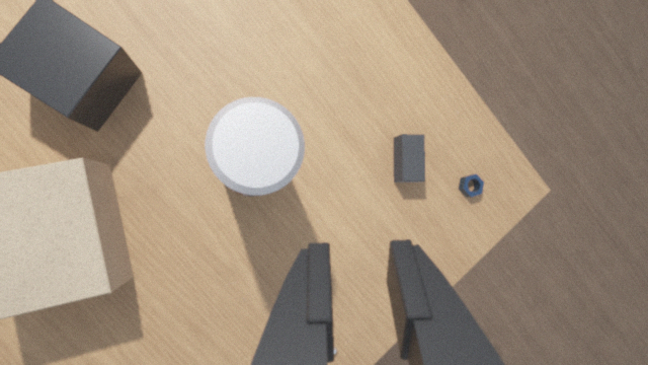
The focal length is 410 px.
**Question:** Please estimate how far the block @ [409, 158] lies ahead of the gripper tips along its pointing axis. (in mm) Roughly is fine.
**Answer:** approx. 206 millimeters

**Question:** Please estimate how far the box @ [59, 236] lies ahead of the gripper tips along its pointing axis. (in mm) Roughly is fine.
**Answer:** approx. 108 millimeters

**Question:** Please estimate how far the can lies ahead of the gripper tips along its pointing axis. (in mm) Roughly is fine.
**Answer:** approx. 97 millimeters

